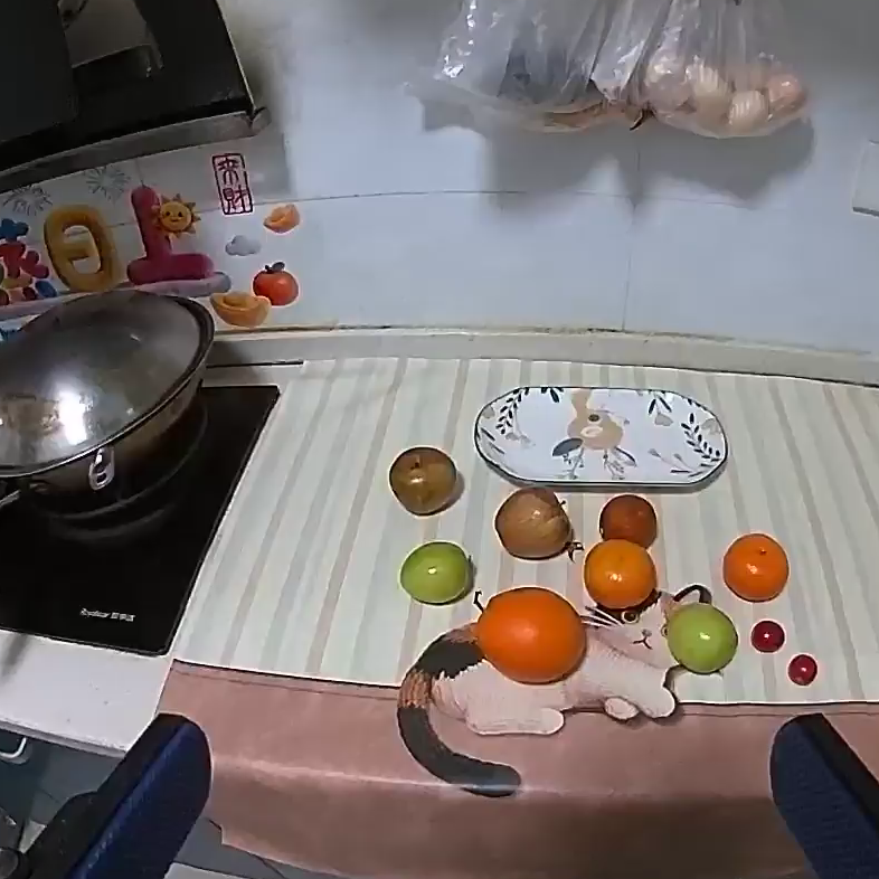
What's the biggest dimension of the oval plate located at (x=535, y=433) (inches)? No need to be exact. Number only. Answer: 11
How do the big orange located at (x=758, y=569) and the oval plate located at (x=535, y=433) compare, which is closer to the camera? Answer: big orange
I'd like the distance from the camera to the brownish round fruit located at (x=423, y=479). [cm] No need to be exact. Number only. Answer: 65
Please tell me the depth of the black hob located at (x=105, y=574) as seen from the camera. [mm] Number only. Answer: 636
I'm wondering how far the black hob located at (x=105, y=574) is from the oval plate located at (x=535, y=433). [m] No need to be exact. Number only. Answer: 0.49
